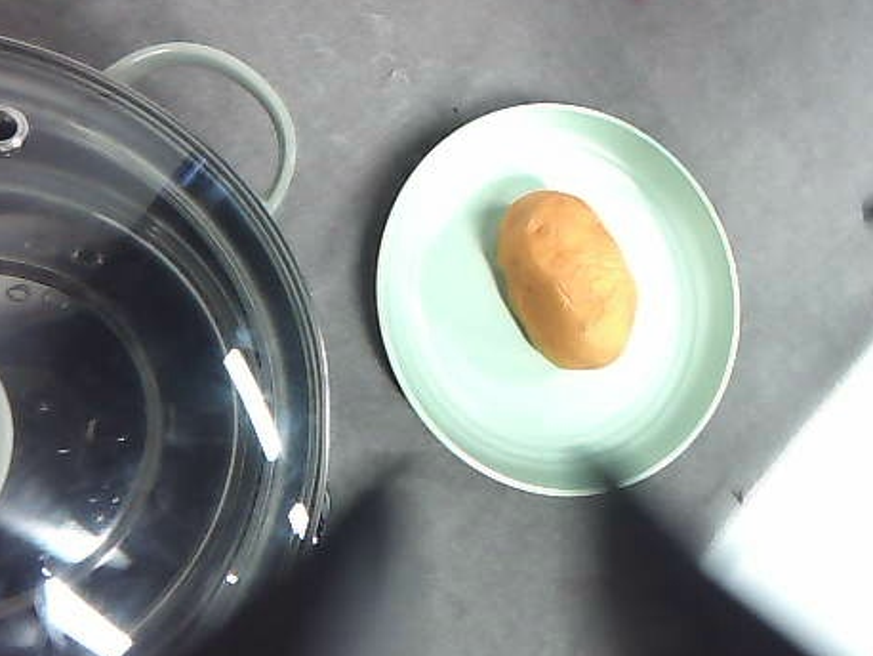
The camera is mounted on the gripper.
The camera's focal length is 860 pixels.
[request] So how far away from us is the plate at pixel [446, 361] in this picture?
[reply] about 44.1 cm
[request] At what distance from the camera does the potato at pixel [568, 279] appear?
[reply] about 41.5 cm
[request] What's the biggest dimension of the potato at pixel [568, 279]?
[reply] about 9.4 cm
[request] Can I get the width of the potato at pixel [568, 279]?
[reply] about 6.4 cm
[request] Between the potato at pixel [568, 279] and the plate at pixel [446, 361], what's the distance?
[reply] about 7.8 cm
